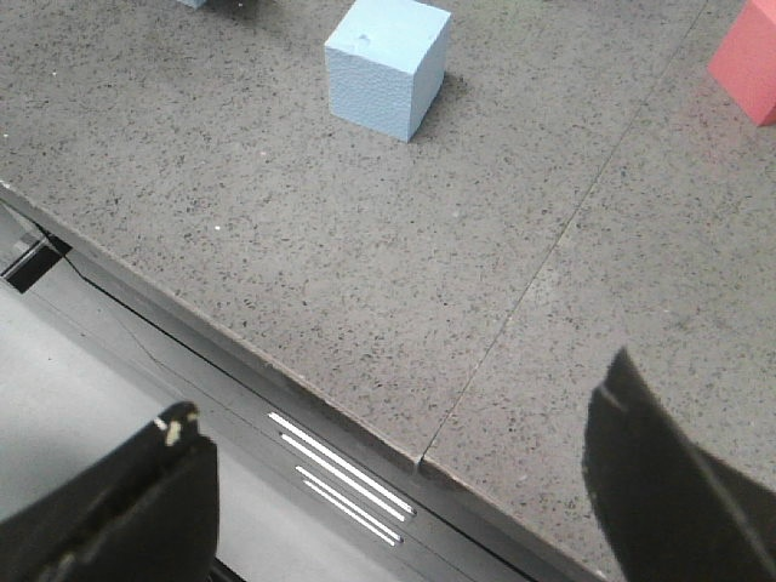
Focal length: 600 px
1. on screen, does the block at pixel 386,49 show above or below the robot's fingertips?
above
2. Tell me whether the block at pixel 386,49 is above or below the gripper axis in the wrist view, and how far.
up by 2.9 in
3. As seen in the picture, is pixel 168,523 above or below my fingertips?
below
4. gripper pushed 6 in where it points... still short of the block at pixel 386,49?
yes
